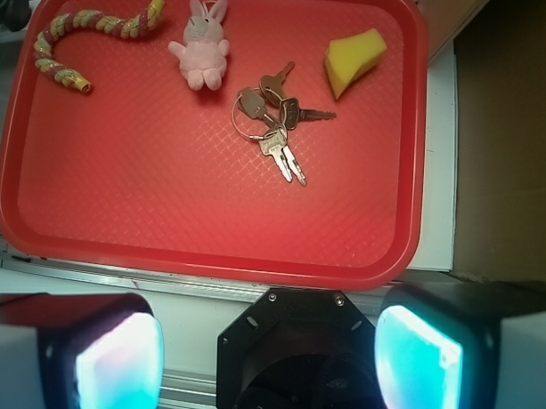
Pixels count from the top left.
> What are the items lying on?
A red plastic tray
> Could you estimate how far the keys at (275,122) is from the camera? I need it in m. Answer in JSON.
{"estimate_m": 0.281}
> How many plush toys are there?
Just one
> Does the gap between the lens and the pink bunny at (202,52) exceed 0.42 m? Answer in JSON.
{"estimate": false}
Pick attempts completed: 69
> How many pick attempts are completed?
69 pick attempts have been completed.
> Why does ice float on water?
Ice floats because it is less dense than liquid water.
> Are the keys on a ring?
Yes, the keys are held together on a metal ring.
